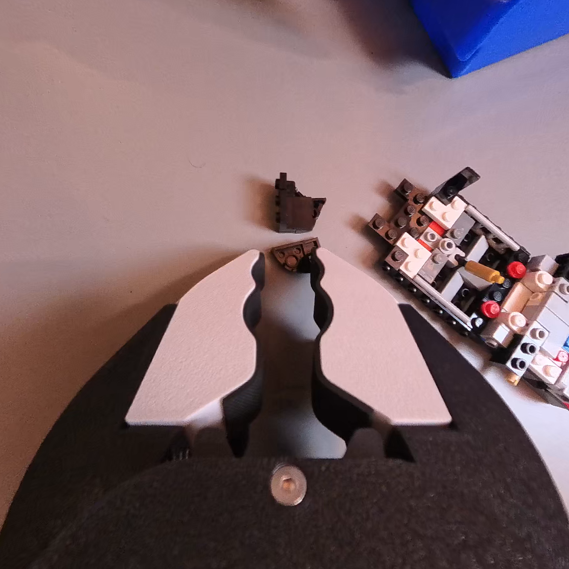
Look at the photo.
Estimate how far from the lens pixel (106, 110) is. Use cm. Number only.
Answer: 14.9
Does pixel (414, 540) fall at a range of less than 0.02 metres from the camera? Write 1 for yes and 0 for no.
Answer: 0
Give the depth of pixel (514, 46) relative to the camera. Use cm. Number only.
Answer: 15.5
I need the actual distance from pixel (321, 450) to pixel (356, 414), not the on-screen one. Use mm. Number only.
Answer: 85
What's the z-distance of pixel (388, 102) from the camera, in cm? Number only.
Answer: 16.2
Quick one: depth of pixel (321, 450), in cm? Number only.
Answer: 14.0
